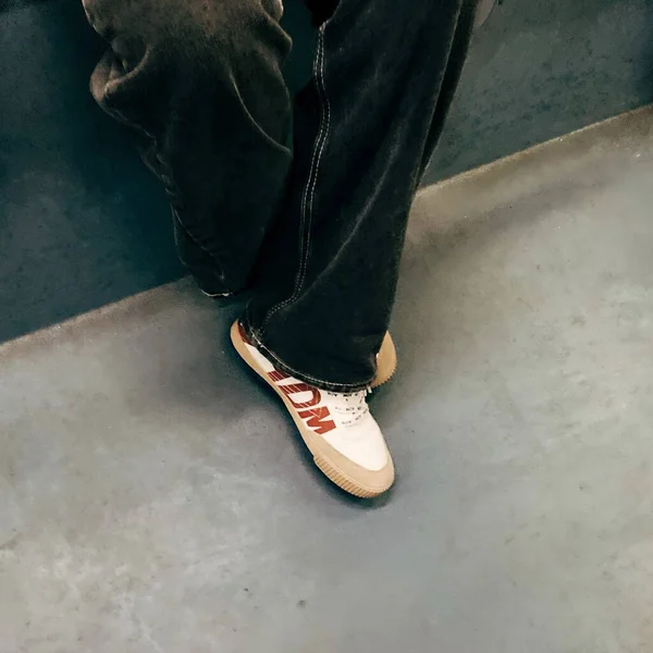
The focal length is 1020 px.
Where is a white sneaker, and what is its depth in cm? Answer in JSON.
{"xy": [329, 427], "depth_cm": 116.6}
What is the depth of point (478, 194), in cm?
144.4
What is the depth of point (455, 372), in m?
1.26
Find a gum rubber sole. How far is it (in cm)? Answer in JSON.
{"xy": [315, 439], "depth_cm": 117.1}
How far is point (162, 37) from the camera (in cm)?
88.7
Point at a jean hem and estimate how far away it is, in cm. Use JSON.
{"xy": [296, 372], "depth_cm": 114.8}
